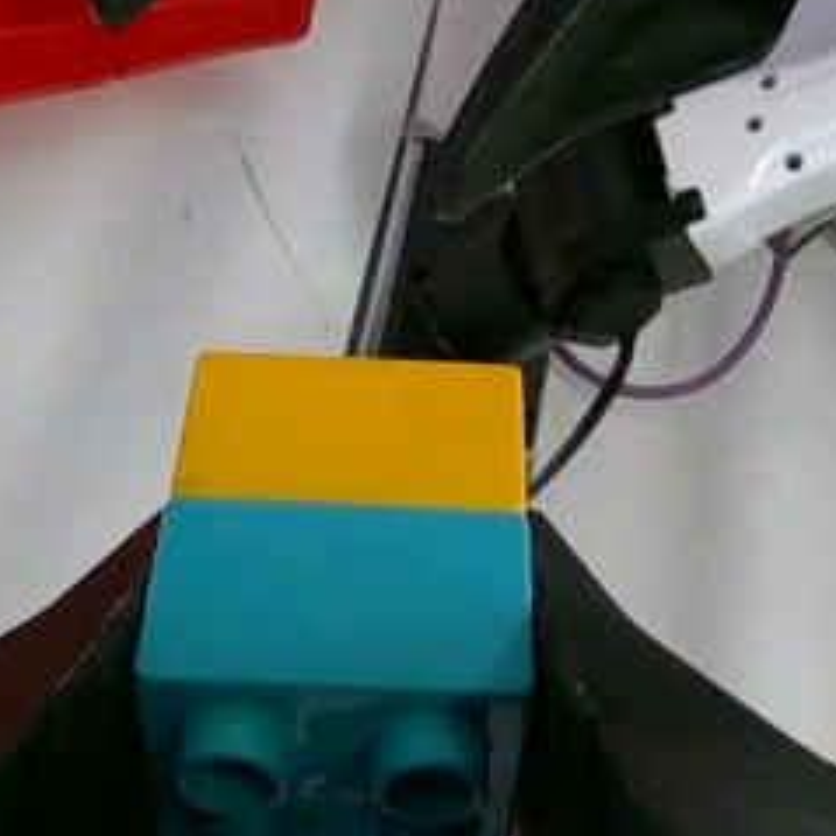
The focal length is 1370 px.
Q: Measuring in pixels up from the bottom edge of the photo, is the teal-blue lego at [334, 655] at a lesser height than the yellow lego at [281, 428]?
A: Yes
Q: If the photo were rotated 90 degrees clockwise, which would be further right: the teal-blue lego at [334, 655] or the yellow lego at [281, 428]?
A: The yellow lego
